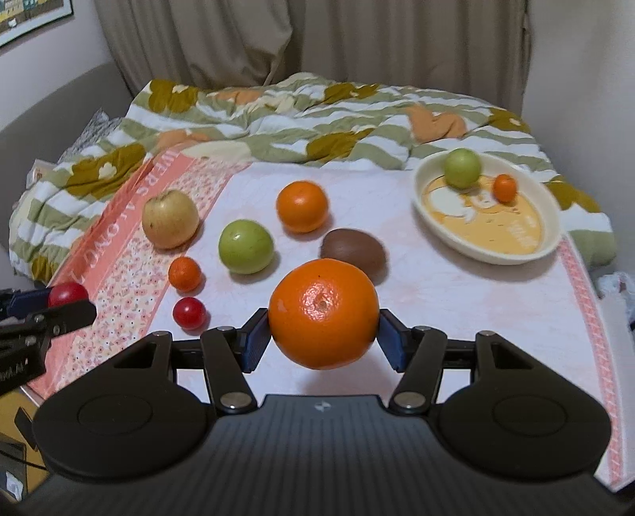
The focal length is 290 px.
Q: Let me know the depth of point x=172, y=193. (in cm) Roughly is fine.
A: 31
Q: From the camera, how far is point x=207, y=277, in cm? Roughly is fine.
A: 30
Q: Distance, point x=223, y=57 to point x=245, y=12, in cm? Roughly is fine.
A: 26
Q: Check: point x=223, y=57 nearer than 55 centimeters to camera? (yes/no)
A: no
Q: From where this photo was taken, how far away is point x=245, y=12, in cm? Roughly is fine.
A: 98
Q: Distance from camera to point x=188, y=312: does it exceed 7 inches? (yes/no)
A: yes
